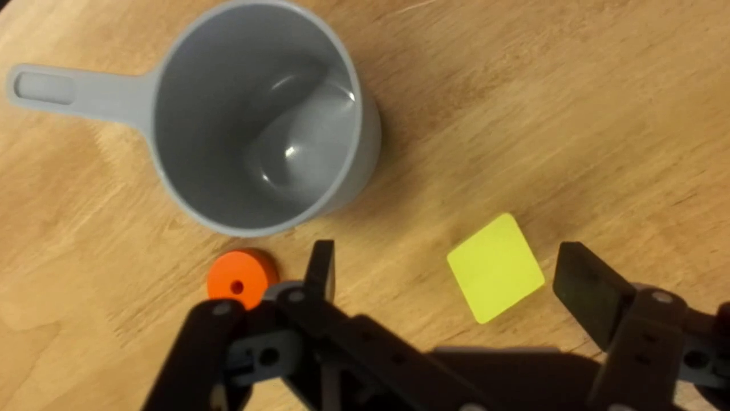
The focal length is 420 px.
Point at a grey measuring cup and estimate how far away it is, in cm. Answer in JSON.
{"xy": [256, 125], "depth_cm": 20.8}
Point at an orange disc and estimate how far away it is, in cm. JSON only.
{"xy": [239, 277], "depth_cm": 20.7}
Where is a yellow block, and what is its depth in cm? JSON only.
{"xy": [496, 268], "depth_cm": 15.0}
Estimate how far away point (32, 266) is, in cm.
25.9
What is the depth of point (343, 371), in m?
0.092
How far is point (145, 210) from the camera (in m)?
0.235
